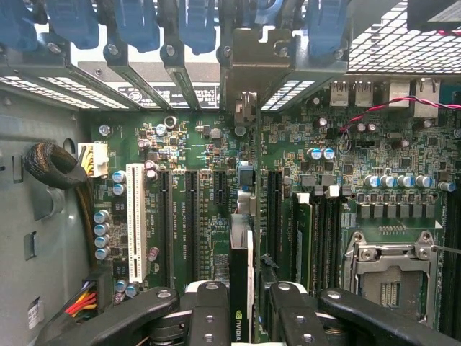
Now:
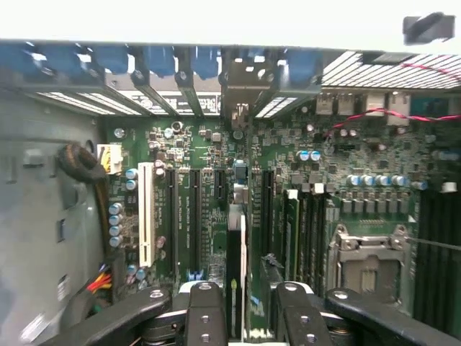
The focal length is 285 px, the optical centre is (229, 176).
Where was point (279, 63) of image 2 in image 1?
[294, 34]
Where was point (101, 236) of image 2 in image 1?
[85, 248]
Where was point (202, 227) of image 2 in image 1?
[201, 236]
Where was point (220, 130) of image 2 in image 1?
[220, 126]
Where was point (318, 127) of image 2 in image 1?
[332, 121]
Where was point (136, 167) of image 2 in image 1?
[124, 169]
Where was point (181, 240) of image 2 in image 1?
[176, 251]
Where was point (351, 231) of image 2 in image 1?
[370, 239]
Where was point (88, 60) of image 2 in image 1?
[46, 30]
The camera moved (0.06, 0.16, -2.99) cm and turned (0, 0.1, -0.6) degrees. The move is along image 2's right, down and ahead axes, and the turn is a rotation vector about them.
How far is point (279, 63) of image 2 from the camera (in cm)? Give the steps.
Match in image 1: (294, 34)
Lens distortion: small
Corrected for the turn = (294, 34) rotated by (0, -0.1, 0.6) degrees = (295, 35)
Parallax in y = 35 - 63 = -28 px
Pixels from centre = 35 - 176 = -141 px
Depth = (focal length * move down - pixels from centre * move ahead) / parallax = (285 * 0.16 - (-141) * (-2.99)) / (-28) = (45.6 - 421.59) / (-28) = -375.99 / (-28) = 13.4 cm
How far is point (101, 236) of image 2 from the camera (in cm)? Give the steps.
Match in image 1: (85, 248)
Lens distortion: small
Corrected for the turn = (85, 248) rotated by (0, -0.1, 0.6) degrees = (84, 247)
Parallax in x = 84 - 101 = -17 px
Pixels from centre = 84 - 229 = -145 px
Depth = (focal length * move right - pixels from centre * move ahead) / parallax = (285 * 0.06 - (-145) * (-2.99)) / (-17) = (17.1 - 433.55) / (-17) = -416.45 / (-17) = 24.5 cm
